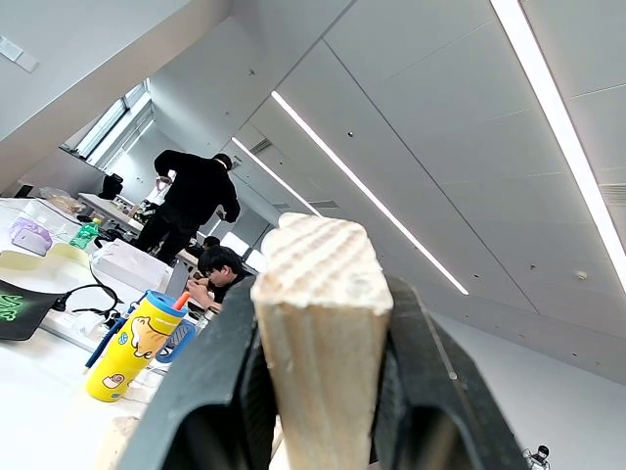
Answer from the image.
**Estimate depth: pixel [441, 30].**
About 170 cm

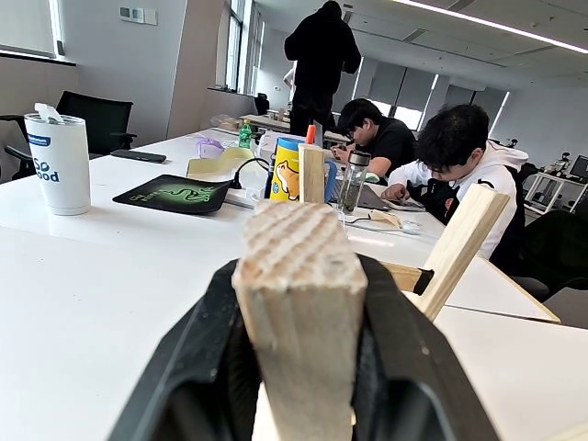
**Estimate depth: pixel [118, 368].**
About 27 cm

